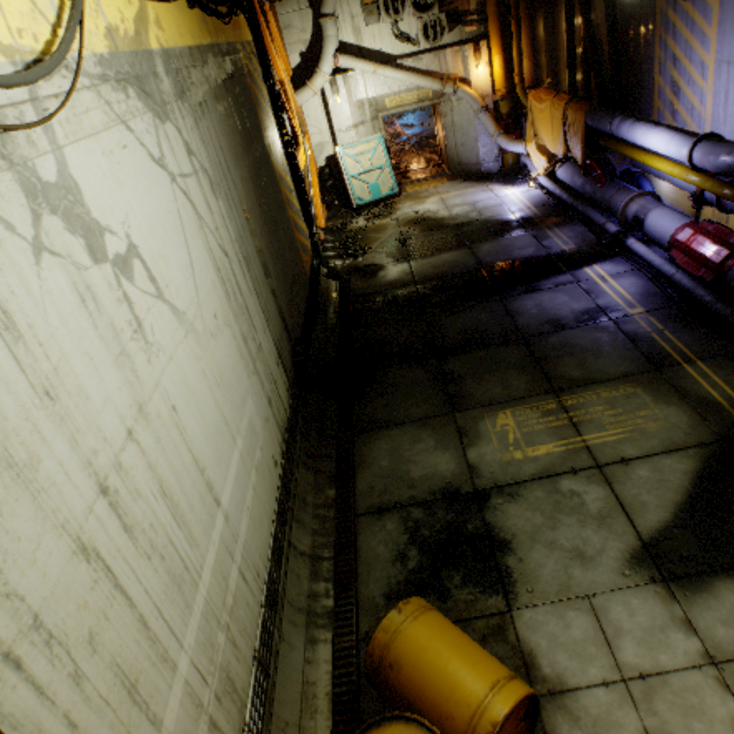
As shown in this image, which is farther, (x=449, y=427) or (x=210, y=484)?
(x=449, y=427)

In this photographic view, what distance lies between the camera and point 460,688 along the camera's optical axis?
421 centimetres

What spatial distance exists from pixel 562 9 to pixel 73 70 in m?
15.7

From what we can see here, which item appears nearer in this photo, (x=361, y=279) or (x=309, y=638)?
(x=309, y=638)

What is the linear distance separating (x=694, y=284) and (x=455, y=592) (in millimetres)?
6463

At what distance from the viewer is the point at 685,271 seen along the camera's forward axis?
918 centimetres

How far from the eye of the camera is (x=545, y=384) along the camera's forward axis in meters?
7.90

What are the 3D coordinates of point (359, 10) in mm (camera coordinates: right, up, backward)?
(-220, 10635, -14674)

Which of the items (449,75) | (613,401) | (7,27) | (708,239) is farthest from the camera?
(449,75)

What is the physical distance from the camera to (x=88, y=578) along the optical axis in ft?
9.11

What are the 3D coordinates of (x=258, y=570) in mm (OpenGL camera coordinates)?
(-966, -1785, -5058)

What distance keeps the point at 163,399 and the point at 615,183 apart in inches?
457

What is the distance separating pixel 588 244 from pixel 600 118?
2.86 metres

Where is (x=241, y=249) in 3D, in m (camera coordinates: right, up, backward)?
(-1.52, 1.46, -6.41)

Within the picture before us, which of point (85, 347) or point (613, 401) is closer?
point (85, 347)

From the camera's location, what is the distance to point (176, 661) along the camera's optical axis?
3460 millimetres

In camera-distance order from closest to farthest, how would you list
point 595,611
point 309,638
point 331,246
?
point 595,611 → point 309,638 → point 331,246

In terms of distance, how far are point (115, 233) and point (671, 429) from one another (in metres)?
6.54

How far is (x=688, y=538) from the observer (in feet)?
18.1

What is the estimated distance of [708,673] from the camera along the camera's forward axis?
4.59 meters

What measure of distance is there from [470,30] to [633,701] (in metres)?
16.7

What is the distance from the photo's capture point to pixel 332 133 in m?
16.6

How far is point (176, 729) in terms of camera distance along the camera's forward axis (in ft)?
11.0
